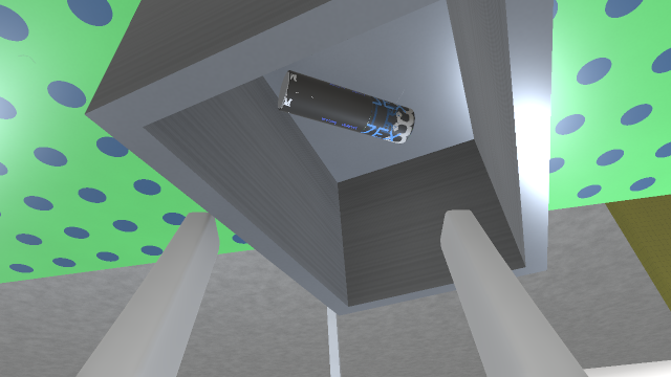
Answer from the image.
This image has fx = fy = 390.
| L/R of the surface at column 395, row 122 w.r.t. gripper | right |
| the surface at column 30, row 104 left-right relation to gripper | left |
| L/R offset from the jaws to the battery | 0.6 cm to the right |
